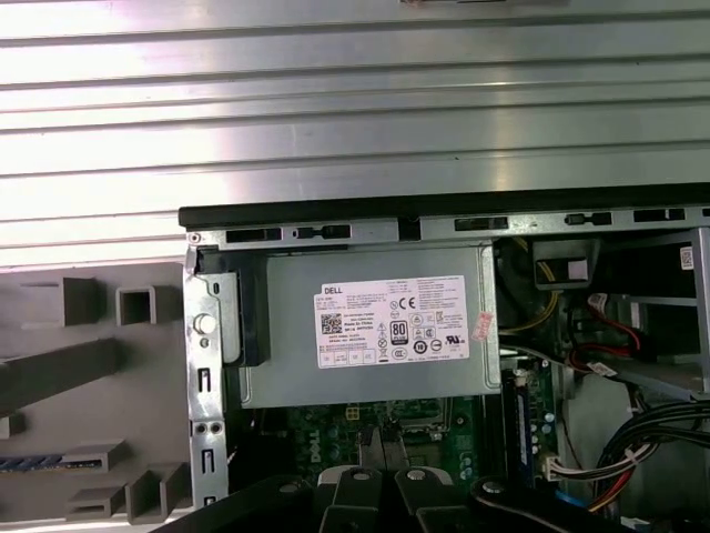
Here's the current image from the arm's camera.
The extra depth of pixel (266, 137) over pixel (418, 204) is 17.3 cm.
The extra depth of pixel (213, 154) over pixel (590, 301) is 7.0 cm.
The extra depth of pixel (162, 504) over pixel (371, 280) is 10.8 cm.
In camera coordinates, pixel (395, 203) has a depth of 21.4 cm.
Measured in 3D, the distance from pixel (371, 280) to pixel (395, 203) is 4.0 cm.
